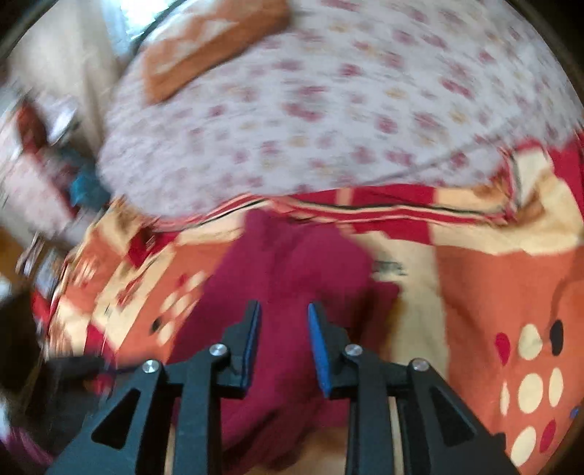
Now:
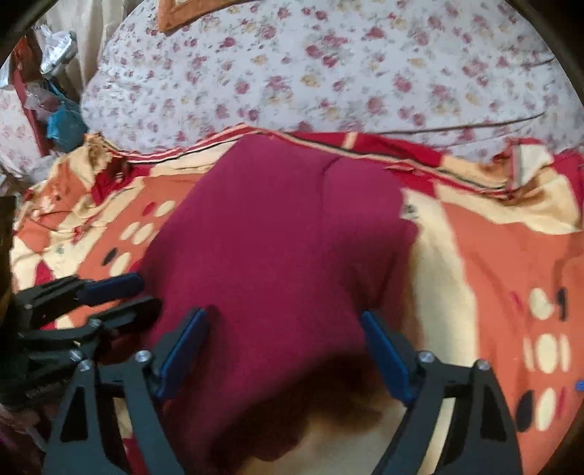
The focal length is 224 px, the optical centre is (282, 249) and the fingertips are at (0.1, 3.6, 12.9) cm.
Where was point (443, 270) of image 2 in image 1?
[422, 326]
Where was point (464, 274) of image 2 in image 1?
[443, 328]
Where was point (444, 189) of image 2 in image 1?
[439, 230]
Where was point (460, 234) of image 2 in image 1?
[447, 281]
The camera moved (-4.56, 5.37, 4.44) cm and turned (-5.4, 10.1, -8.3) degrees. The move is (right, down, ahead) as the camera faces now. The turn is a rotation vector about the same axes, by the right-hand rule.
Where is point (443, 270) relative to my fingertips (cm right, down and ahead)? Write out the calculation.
In image 1: (422, 326)
Lens distortion: too large to triangulate
Estimated depth ≈ 15.4 cm
Right of the camera ≈ 13.7 cm
Down from the camera ≈ 1.8 cm
Offset = (right, down, depth) - fingertips = (13.7, 1.8, 15.4) - (0.1, 3.6, 12.9) = (13.6, -1.8, 2.5) cm
Between the fingers? no
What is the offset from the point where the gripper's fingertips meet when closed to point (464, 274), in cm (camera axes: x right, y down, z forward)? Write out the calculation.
In image 1: (443, 328)
Lens distortion: too large to triangulate
Estimated depth ≈ 14.3 cm
Right of the camera ≈ 15.4 cm
Down from the camera ≈ 2.2 cm
Offset = (right, down, depth) - fingertips = (15.4, 2.2, 14.3) - (0.1, 3.6, 12.9) = (15.3, -1.4, 1.4) cm
Between the fingers? no
